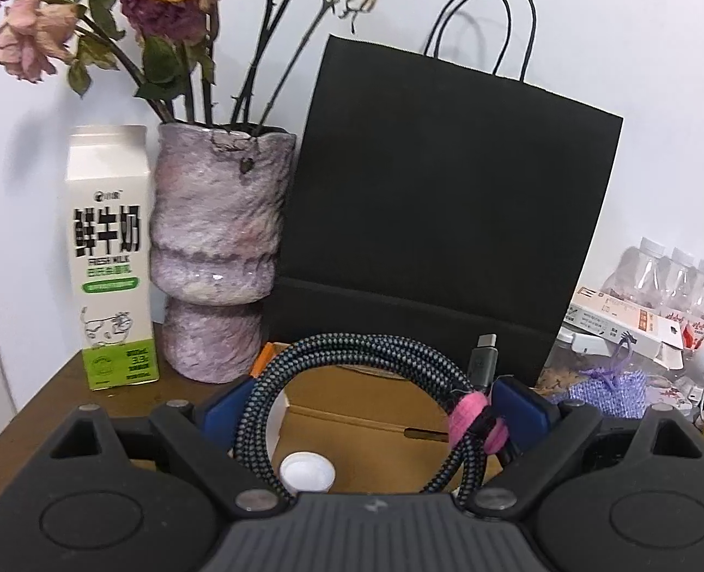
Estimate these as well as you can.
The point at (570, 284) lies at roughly 307mm from the camera.
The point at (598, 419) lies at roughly 81mm from the camera.
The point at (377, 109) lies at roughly 282mm from the camera.
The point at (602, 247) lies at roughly 415mm from the camera.
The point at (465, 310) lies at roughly 328mm from the camera.
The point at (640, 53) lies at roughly 322mm from the camera.
